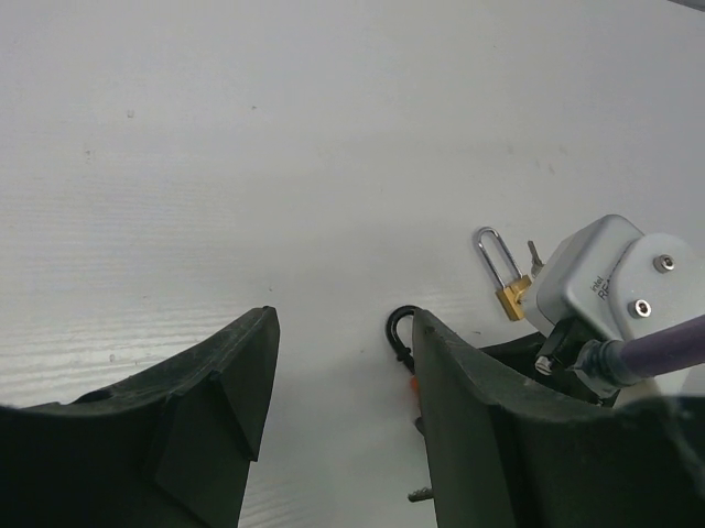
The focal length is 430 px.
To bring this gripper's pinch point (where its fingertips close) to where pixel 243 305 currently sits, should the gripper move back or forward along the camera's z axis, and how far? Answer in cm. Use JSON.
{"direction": "forward", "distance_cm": 10.4}

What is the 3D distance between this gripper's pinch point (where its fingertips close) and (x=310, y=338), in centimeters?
11.9

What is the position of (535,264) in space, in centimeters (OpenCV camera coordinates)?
(14.4, -0.3, 34.7)

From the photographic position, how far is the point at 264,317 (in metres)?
0.128

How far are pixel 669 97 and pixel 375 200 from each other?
1.415ft

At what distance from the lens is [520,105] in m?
0.394

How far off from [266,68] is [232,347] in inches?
10.12

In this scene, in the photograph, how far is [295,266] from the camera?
0.272m

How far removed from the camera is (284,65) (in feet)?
1.011

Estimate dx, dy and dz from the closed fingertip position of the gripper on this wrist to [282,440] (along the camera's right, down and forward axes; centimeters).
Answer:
(-3.8, 8.1, 9.3)

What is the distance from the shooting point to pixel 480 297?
12.57 inches

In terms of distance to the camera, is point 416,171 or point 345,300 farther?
point 416,171

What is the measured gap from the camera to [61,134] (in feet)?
0.785

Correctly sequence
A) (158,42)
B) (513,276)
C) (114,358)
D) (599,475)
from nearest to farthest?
(599,475) < (114,358) < (158,42) < (513,276)

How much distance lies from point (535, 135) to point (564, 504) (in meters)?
0.402

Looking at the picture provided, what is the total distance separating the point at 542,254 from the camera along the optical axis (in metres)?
0.355

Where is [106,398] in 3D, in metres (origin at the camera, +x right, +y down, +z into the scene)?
(-0.040, 0.021, 0.069)

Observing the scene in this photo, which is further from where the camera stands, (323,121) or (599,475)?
(323,121)

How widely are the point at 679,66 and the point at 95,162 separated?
64.6cm

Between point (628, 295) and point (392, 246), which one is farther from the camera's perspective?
point (392, 246)

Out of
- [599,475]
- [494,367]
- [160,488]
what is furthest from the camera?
[494,367]

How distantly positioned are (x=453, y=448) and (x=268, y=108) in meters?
0.268

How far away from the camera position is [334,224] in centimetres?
28.9

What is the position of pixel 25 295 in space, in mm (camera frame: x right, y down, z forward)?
(-166, 14, 214)

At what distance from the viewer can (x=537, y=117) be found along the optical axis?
399 millimetres

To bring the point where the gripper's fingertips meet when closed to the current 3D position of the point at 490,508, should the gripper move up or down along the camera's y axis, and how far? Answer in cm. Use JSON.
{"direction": "down", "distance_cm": 2.1}

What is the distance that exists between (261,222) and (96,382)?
0.410 ft
